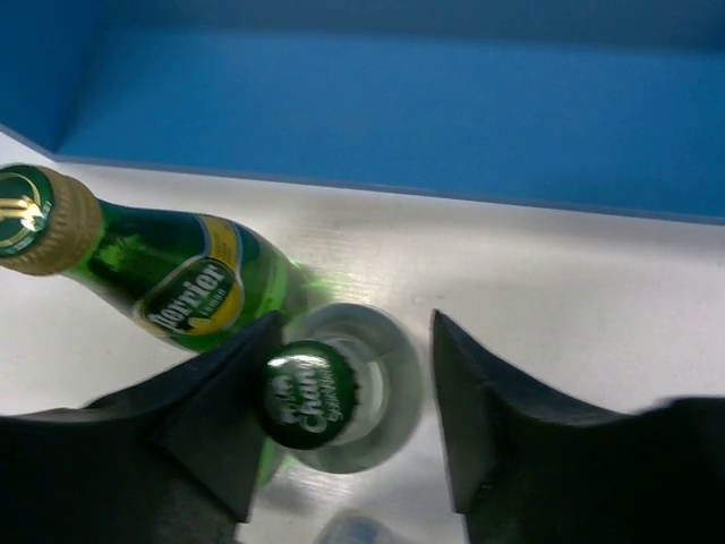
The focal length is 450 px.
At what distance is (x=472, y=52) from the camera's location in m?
0.301

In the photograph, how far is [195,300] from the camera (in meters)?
0.167

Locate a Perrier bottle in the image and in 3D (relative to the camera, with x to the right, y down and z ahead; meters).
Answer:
[181, 278], at (-0.068, 0.003, 0.158)

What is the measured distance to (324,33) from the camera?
31.7 centimetres

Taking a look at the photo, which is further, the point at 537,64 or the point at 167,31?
the point at 167,31

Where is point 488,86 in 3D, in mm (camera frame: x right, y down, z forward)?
(78, -121, 294)

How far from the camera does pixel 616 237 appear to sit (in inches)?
10.76

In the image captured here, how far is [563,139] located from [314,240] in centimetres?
17.2

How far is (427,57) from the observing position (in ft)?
0.997

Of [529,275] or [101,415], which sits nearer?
[101,415]

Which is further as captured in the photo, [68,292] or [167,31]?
[167,31]

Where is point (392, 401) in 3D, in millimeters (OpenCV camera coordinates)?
(7, 42, 141)

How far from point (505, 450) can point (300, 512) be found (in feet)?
0.773

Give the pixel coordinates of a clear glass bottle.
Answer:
(380, 374)

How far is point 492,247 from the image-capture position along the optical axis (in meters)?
0.281

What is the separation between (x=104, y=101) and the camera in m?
0.326

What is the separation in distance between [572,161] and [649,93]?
2.66 inches

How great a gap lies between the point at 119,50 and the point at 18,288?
0.624ft

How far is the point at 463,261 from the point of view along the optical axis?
28.1 cm
